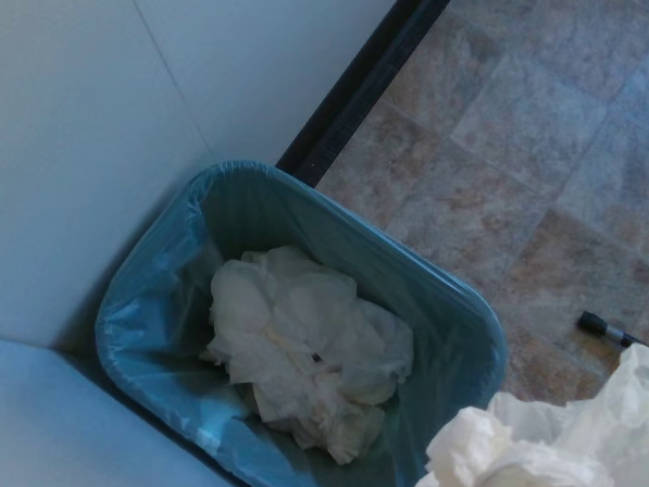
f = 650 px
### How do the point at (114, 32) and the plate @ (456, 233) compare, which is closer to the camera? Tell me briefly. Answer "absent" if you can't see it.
absent

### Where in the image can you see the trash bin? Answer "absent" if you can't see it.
(152, 287)

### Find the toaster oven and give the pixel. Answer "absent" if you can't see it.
absent

